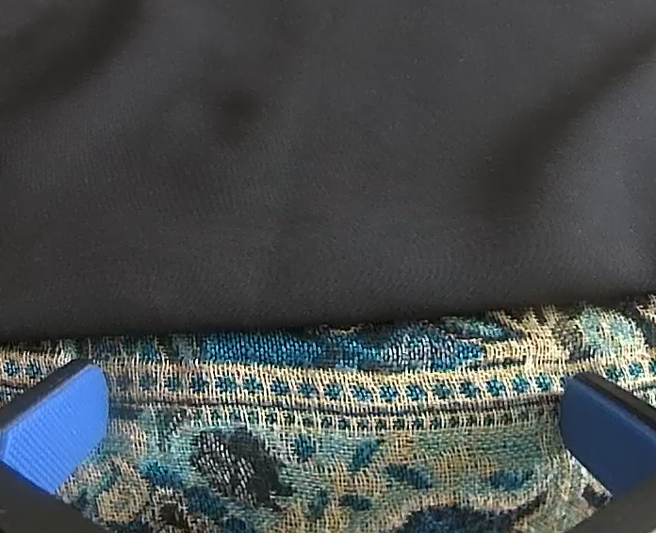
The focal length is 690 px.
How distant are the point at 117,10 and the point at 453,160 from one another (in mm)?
115

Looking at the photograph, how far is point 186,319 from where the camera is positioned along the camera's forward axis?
168 millimetres

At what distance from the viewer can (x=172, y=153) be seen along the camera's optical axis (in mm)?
179

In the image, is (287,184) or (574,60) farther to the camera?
(574,60)

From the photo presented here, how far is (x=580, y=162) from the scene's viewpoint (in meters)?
0.184

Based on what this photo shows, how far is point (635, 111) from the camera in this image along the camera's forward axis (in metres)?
0.193

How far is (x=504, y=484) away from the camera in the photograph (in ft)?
0.543

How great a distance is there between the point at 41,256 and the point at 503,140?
0.414 feet

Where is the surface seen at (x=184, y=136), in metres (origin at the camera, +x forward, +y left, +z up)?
(0.182, 0.038, 0.034)

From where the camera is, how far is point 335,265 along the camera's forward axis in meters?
0.170

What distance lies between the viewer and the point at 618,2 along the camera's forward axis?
216 mm

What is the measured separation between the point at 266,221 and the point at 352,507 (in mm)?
73

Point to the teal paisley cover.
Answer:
[350,387]

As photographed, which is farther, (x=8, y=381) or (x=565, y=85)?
(x=565, y=85)

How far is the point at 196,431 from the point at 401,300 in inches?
2.32

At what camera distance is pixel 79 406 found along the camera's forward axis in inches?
4.65

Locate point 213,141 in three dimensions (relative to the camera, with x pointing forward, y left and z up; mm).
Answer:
(181, 30, 32)
